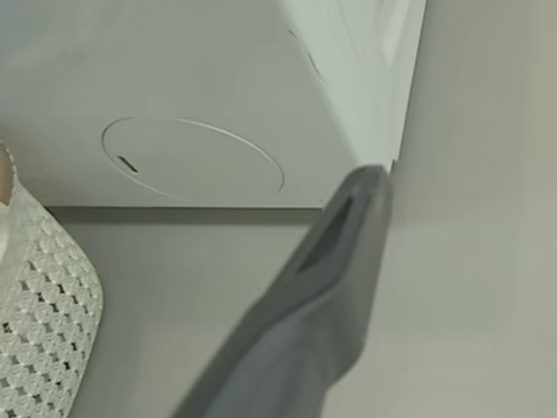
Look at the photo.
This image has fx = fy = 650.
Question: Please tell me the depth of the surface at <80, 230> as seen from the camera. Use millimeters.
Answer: 576 millimetres

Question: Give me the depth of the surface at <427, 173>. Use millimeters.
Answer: 494 millimetres

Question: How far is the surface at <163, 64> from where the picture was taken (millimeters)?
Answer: 367 millimetres

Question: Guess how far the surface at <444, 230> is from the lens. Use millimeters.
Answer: 463 millimetres

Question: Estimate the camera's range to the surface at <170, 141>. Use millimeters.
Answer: 427 millimetres

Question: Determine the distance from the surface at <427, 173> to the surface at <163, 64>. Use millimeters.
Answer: 215 millimetres

